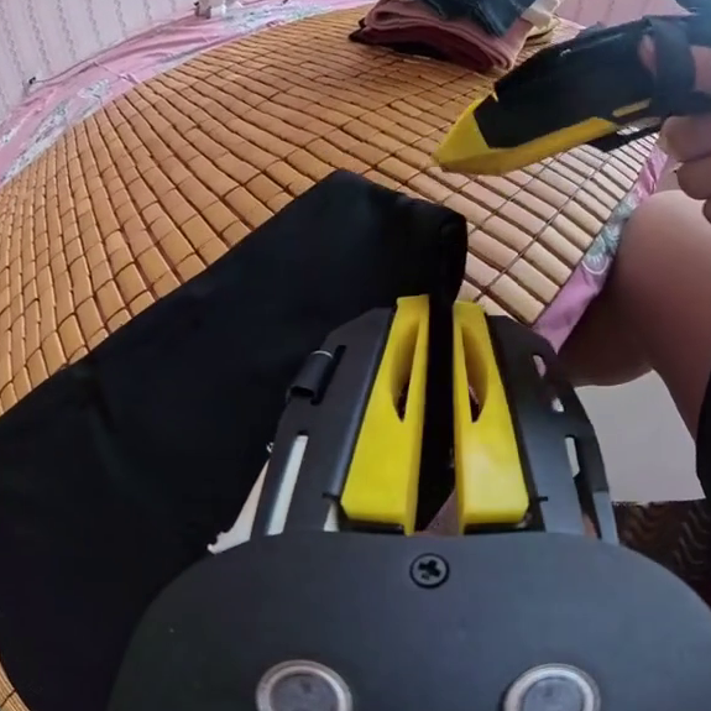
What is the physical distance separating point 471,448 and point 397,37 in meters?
0.577

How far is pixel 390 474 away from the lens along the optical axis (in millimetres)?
71

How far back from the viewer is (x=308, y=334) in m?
0.211

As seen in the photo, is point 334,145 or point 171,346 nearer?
point 171,346

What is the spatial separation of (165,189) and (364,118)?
0.729ft

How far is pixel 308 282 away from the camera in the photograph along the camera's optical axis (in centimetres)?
22.1

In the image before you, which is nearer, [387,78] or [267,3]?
[387,78]

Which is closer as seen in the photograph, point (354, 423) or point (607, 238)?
point (354, 423)

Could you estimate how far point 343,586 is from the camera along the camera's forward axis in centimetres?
5.1

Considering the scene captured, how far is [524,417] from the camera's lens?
0.245 ft

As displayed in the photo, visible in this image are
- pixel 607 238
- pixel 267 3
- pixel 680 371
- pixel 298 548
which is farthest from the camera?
pixel 267 3

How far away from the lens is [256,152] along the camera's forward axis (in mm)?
310

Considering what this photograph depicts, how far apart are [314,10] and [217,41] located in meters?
0.265

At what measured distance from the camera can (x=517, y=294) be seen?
20.7 cm

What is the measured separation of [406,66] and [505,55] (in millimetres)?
142

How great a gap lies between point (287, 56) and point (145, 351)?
528mm

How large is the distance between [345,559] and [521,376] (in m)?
0.060

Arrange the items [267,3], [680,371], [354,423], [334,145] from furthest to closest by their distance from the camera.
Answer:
[267,3] > [334,145] > [680,371] > [354,423]

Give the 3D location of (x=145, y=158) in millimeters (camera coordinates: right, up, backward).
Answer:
(-271, 218, -348)

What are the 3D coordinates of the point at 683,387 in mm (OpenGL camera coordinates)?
(230, -35, -176)

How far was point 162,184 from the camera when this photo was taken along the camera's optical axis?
31.7cm

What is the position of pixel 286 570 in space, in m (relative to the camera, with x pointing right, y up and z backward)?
(-0.013, -0.037, -0.055)

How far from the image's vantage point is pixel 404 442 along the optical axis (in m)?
0.076
